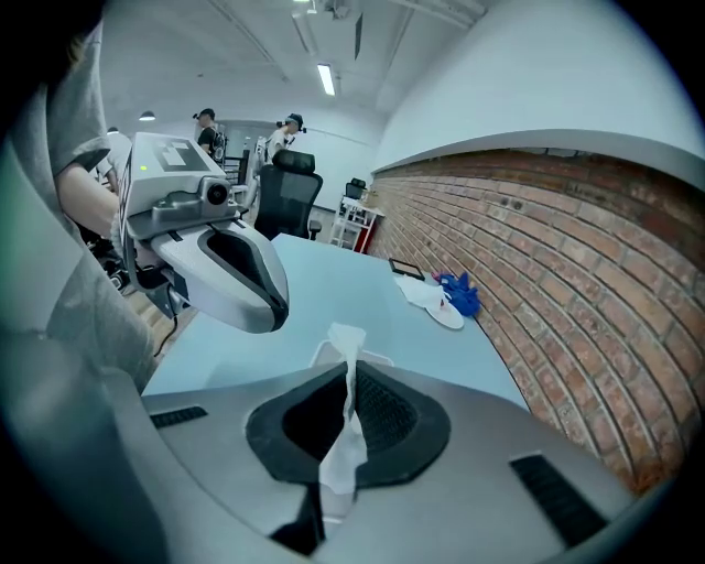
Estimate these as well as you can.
does point [271, 359] sit further than 50 centimetres away from the lens
True or false?
=> false
So how far away from us is point [331, 132] in this picture (cm)?
=> 325.6 centimetres
Work out how far point [241, 324] is from the camera's viewpoint. Answer in cm.
=> 8.4 centimetres
Is it point [418, 253] or point [454, 307] that's farther from the camera?
=> point [418, 253]
need distance point [271, 359] to point [418, 253]
Answer in cm.
=> 108.6 centimetres
Out of point [338, 186] and point [362, 248], which one is the farther away?
=> point [338, 186]
Say how far point [454, 307] is from point [338, 186]. Answer in cm.
=> 422.2 centimetres
How distant is point [362, 248] from point [331, 132] (cm)?
=> 328.1 centimetres
